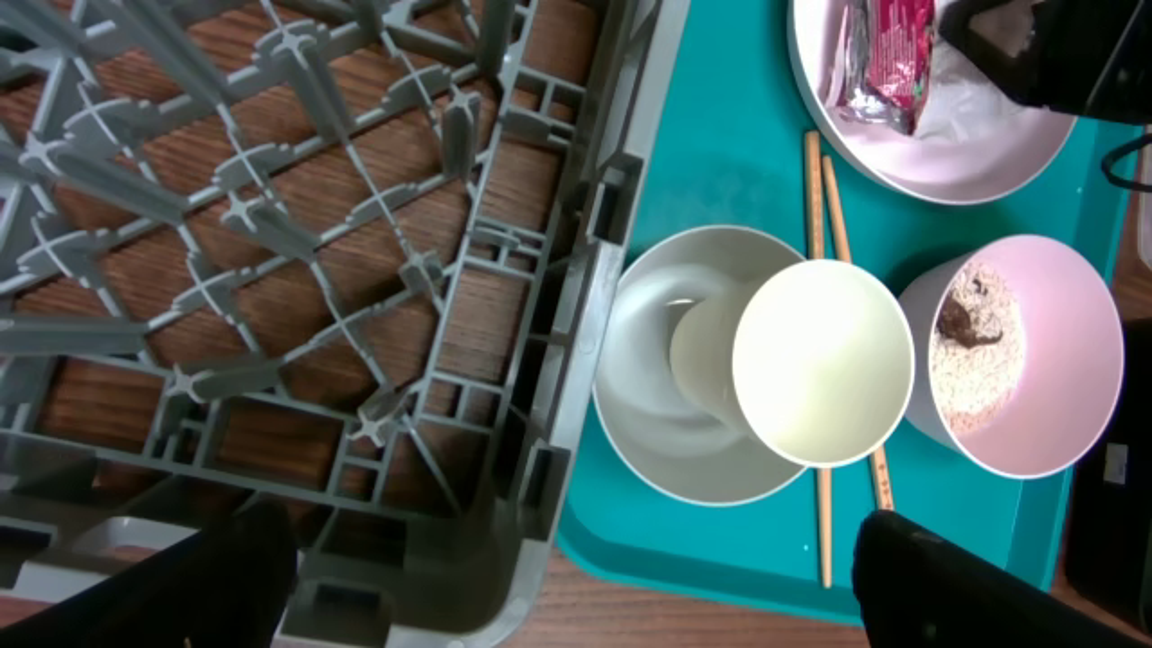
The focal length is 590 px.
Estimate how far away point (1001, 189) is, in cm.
31.9
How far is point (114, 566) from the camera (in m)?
0.159
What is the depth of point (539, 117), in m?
0.249
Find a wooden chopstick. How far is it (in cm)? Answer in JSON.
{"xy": [882, 483], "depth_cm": 31.5}
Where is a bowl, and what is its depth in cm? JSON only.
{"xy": [1046, 429], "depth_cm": 30.8}
